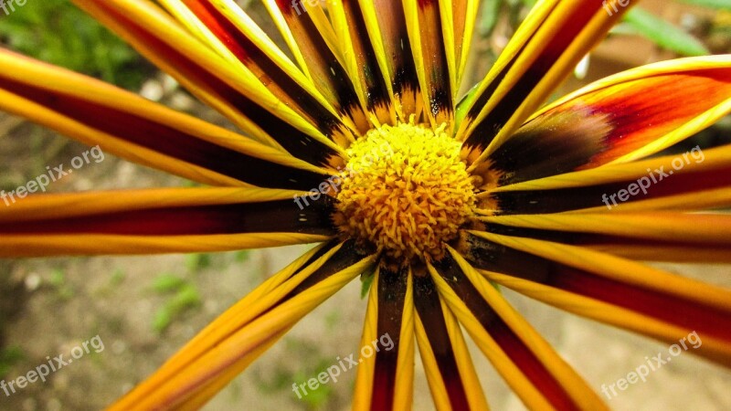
Question: Is the breadth of the disc floret smaller than 29 mm?
A) No
B) Yes
Answer: B) Yes

Question: So how far away from us is the disc floret in this picture?
A) 81 mm
B) 137 mm
Answer: A) 81 mm

